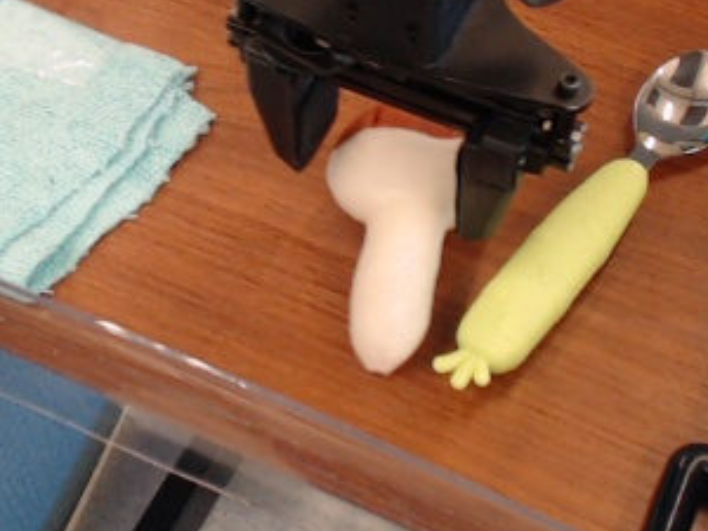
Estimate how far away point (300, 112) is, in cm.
39.8
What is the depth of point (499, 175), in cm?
36.6
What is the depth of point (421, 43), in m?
0.345
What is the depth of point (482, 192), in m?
0.375
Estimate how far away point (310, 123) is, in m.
0.410
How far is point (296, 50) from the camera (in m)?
0.382
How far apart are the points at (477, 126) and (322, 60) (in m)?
0.046
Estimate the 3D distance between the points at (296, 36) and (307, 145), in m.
0.043
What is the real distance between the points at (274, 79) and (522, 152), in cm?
6.9
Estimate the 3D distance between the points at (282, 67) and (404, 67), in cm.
3.9
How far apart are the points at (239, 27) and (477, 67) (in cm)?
7.1
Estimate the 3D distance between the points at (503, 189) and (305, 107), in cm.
6.4
